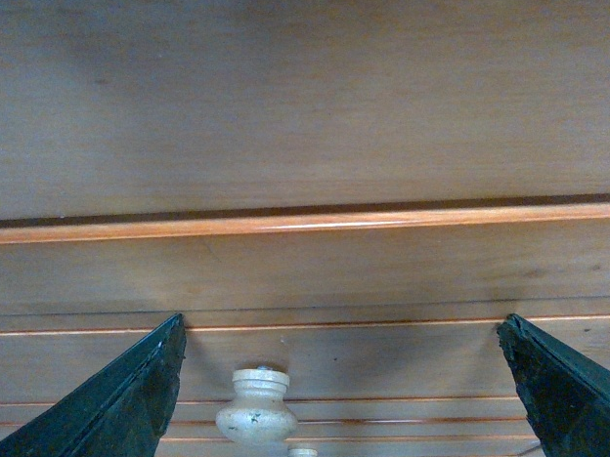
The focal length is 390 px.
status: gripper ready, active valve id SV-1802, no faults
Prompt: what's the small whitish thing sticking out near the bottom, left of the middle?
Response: it's a knob, the kind you pull a drawer open with.

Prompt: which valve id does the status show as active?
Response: the active valve id is SV-1802.

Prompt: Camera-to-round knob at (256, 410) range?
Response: 111 mm, roughly.

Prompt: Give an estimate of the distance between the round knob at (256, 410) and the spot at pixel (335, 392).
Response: Close to 36 mm.

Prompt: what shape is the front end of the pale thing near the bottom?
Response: rounded, like a ball

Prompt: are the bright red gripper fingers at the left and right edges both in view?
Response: both fingers are in view, but they're dark blue-green, not bright red.

